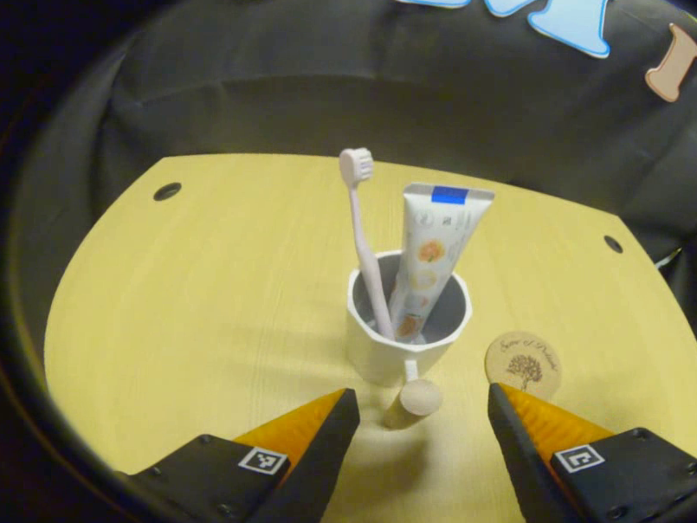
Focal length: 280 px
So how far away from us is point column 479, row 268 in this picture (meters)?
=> 0.323 m.
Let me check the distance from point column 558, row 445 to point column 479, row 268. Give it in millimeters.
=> 291 mm.
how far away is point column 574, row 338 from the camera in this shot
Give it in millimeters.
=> 243 mm.
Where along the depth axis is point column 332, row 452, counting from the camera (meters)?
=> 0.094 m.
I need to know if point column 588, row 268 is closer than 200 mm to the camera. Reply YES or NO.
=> NO.
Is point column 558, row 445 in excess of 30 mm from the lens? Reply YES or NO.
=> YES.
